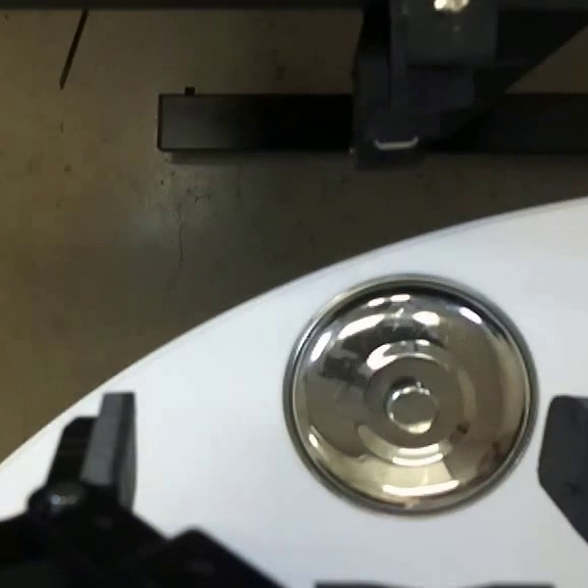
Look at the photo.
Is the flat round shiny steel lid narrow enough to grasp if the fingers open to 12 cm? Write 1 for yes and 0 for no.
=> 1
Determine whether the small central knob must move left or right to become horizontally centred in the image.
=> Left.
